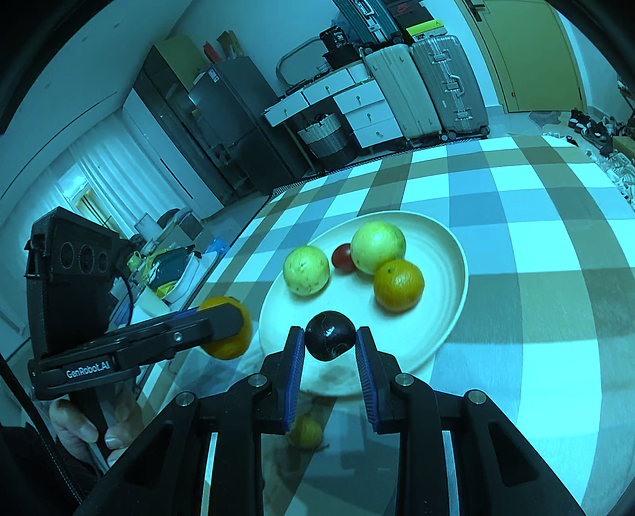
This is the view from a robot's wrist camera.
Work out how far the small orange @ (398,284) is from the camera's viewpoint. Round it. 7 inches
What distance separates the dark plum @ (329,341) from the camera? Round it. 5 inches
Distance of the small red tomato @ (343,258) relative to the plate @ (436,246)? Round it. 4 inches
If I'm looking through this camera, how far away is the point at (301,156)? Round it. 84 inches
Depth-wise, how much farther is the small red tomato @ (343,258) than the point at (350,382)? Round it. 3 inches
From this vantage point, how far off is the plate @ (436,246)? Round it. 8 inches
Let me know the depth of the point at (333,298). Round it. 10 inches
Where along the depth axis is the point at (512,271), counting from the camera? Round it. 6 inches
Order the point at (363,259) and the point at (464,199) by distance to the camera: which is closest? the point at (363,259)
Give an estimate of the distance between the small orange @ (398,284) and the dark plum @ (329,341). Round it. 3 inches
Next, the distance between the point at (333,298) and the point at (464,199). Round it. 8 inches
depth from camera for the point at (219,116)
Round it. 69 inches
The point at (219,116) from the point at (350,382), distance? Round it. 97 inches
